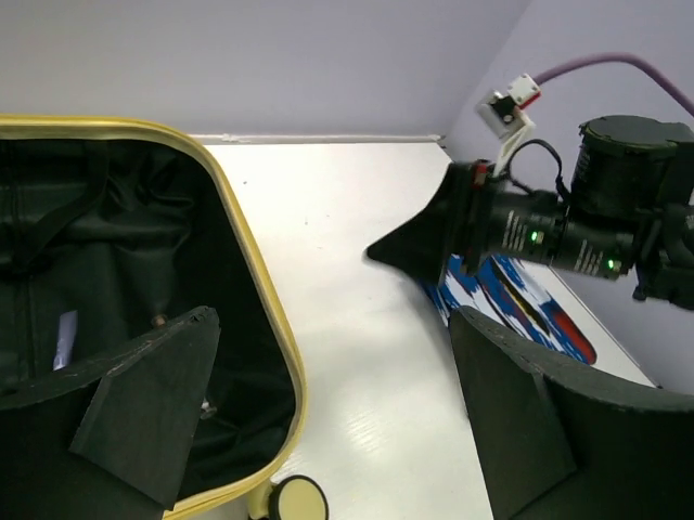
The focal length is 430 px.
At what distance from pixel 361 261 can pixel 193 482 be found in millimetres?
381

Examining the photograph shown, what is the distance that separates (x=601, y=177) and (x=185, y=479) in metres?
0.388

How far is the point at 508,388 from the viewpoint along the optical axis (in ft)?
0.324

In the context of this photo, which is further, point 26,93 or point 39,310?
point 26,93

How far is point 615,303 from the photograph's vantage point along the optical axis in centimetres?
79.6

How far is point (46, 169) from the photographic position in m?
0.479

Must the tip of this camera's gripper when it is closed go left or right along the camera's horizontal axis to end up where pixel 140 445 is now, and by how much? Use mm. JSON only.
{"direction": "left", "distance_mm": 42}

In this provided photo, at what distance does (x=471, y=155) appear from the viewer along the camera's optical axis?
101.5cm

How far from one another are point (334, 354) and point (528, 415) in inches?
17.38

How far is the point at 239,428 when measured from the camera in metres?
0.404

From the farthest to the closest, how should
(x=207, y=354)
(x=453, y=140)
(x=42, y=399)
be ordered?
(x=453, y=140) → (x=207, y=354) → (x=42, y=399)

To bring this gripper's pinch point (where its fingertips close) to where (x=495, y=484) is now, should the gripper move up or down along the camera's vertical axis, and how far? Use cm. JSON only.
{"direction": "down", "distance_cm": 4.0}

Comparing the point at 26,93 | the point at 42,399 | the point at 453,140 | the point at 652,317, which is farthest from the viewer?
the point at 453,140

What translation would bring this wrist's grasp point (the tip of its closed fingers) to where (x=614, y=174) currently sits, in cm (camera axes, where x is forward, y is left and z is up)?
(12.9, -18.1, 7.7)

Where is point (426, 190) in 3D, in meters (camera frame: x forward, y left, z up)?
(0.849, -0.153, 0.152)

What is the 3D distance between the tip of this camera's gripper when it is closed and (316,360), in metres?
0.369

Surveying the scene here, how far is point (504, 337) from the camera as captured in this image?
0.109m

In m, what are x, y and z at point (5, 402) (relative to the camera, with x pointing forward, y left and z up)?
(0.067, 0.055, -0.022)

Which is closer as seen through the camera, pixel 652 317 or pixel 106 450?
pixel 106 450

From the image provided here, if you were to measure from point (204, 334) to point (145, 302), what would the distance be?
14.34 inches

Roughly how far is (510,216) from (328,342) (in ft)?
0.924

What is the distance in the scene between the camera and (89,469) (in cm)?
7.8

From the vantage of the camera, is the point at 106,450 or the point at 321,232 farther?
the point at 321,232

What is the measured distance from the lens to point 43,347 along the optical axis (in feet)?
1.288

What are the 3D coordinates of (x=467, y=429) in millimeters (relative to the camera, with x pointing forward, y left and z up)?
(520, -145, -202)

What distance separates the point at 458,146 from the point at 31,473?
107.8 centimetres

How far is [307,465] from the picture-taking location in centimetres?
42.3
